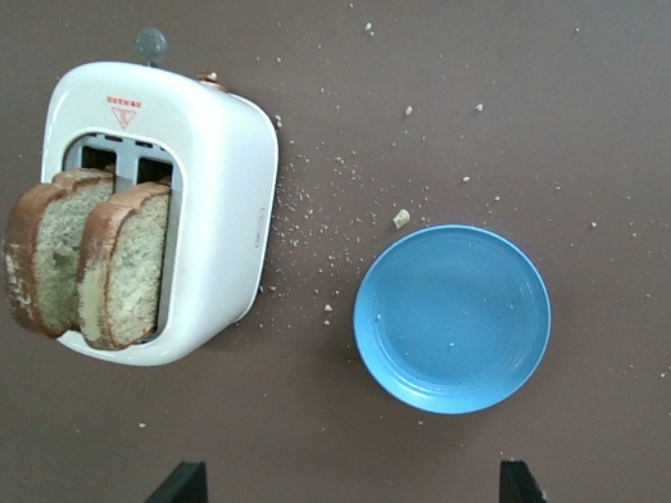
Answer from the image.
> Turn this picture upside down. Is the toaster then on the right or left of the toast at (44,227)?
left
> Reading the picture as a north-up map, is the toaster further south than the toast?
no
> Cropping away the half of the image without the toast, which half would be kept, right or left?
left
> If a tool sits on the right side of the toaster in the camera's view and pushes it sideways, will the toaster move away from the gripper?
yes
